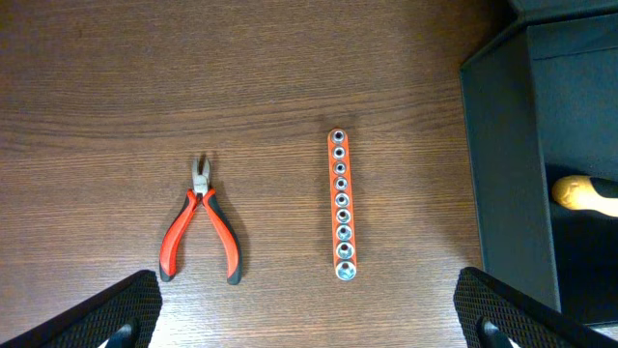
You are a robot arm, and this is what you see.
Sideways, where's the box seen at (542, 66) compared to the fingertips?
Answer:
right: 19.0 centimetres
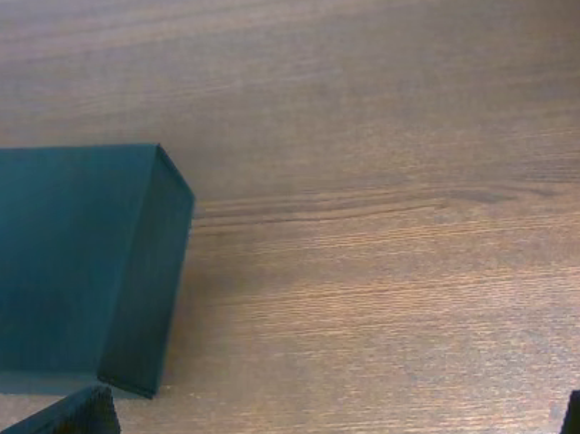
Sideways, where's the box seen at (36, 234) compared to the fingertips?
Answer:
left: 22.2 centimetres
